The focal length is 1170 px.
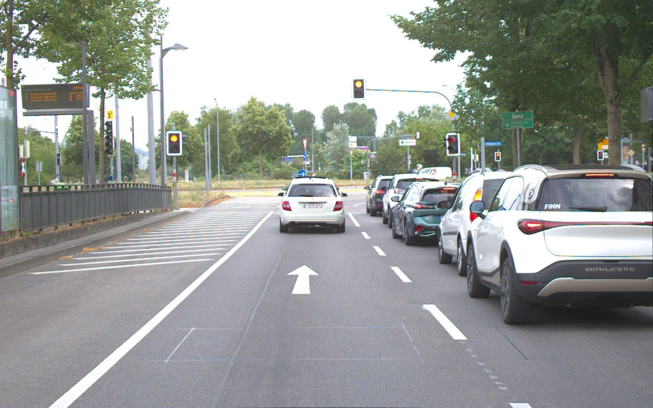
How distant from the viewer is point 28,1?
76.7ft

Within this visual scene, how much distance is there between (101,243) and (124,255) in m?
2.40

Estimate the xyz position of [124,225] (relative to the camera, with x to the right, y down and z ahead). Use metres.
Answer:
(-5.21, 0.67, 30.42)

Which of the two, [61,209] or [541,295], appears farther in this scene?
[61,209]

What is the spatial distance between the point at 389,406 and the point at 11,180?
45.5ft

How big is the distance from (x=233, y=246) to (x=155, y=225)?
7.99 m

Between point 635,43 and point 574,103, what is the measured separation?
8.15 meters

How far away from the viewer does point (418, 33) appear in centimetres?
3282

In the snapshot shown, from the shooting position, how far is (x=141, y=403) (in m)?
7.76

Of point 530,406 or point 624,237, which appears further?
point 624,237

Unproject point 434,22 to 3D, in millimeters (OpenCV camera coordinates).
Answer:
(3064, -4931, 32534)

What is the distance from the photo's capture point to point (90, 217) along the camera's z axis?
26846mm

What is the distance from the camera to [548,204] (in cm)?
1148

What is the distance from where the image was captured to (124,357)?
9721 mm

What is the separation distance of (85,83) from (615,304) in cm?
2033

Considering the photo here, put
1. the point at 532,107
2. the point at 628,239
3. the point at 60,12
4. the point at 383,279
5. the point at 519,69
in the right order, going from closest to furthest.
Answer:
the point at 628,239 → the point at 383,279 → the point at 60,12 → the point at 519,69 → the point at 532,107

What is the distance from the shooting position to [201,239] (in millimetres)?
27373

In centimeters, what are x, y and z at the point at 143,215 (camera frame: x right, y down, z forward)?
(-533, 45, 3431)

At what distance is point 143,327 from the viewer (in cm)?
1170

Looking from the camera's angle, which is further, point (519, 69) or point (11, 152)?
point (519, 69)

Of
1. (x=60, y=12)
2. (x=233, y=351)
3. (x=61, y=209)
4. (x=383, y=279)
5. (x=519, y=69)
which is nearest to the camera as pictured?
(x=233, y=351)

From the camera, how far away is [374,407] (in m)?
7.68

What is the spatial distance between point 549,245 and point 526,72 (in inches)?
754
